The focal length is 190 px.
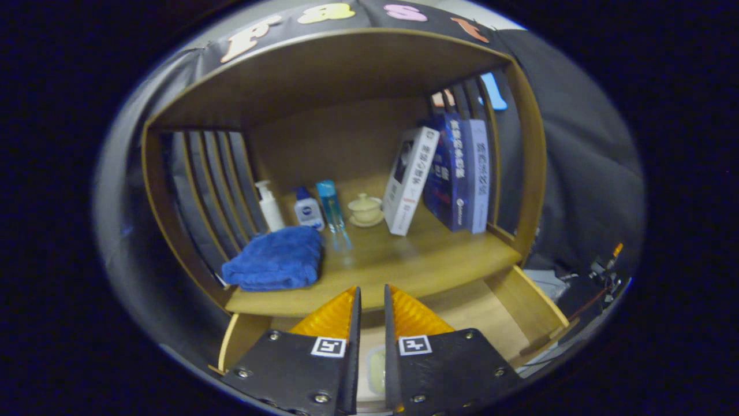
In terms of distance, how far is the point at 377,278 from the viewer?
286 mm

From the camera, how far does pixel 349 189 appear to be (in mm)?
523

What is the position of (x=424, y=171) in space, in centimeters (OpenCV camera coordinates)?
(9.7, -9.7, 34.4)

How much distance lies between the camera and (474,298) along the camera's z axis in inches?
12.24

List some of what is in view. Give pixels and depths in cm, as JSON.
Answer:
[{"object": "folded blue towel", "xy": [276, 258], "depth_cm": 27.2}, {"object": "small white bottle", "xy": [309, 211], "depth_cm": 45.2}, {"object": "pump bottle", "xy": [269, 207], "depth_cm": 42.1}, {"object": "slim blue bottle", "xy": [332, 209], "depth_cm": 44.6}, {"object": "lidded cup", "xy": [365, 209], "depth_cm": 42.7}, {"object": "drawer", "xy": [490, 312], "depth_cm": 26.3}]

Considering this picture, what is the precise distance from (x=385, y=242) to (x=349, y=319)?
292 mm

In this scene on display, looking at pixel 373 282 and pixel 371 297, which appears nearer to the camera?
pixel 371 297

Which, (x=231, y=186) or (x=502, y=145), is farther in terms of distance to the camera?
(x=502, y=145)

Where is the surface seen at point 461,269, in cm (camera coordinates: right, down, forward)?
(13.8, 9.8, 26.6)

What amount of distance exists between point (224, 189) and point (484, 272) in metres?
0.523

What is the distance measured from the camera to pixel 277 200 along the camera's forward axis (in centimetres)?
50.3

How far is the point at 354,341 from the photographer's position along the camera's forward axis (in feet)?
0.233

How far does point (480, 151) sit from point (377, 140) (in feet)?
0.935

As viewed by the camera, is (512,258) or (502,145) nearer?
(512,258)

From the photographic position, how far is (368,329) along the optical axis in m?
0.290

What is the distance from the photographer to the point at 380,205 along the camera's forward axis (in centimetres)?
44.7

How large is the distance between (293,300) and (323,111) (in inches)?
19.81

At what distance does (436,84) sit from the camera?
0.317m
